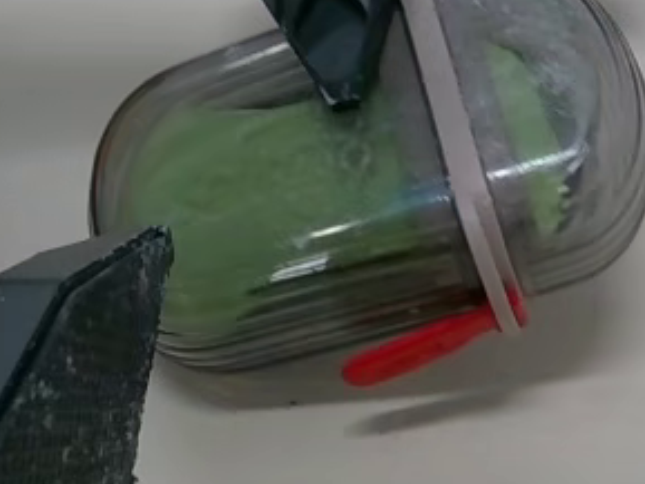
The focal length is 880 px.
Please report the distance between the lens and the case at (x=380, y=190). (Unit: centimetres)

I'd say 16.3 cm.

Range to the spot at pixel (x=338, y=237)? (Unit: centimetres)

Close to 16.3 cm.

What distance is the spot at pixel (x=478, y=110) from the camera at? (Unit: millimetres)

Maybe 166 mm.

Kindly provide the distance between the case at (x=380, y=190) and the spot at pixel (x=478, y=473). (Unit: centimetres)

Around 6.6 cm, point to point.

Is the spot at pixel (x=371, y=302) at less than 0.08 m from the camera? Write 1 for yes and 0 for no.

0

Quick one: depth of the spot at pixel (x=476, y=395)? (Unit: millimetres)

Estimated at 197 mm.

